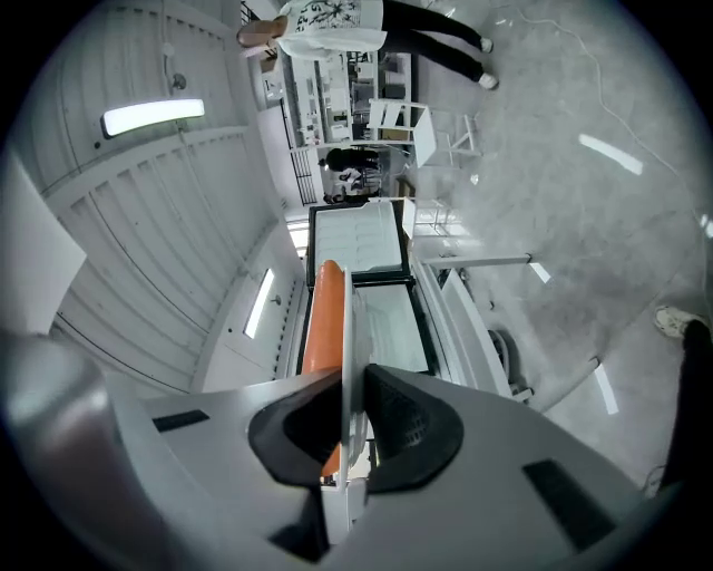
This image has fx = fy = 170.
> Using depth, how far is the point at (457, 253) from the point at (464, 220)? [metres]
0.35 m
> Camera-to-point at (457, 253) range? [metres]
1.57 m
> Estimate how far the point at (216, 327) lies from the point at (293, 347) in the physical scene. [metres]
2.03 m
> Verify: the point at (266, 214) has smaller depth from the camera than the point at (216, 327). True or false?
false
